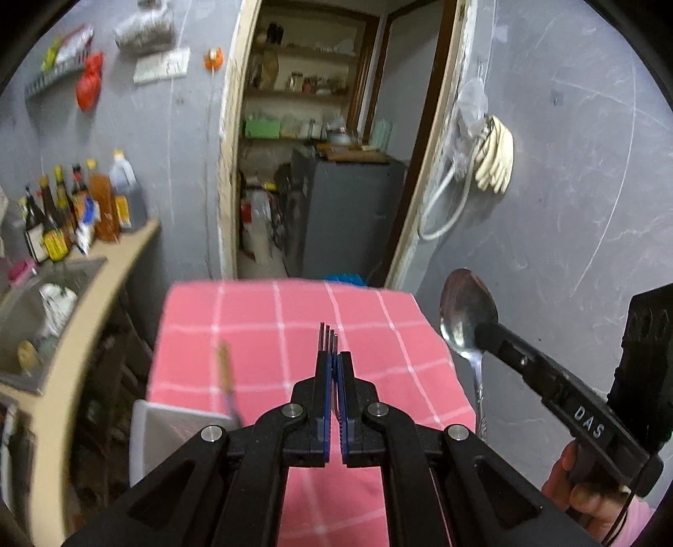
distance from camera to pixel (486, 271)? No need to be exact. 0.8 metres or so.
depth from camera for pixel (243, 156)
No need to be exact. It's about 1.7 metres away.
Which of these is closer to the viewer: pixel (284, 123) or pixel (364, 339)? Pixel (364, 339), it seems.
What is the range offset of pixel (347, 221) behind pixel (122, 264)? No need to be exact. It's 0.8 metres deeper.
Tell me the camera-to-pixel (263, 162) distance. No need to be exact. Roughly 1.8 metres from the viewpoint.
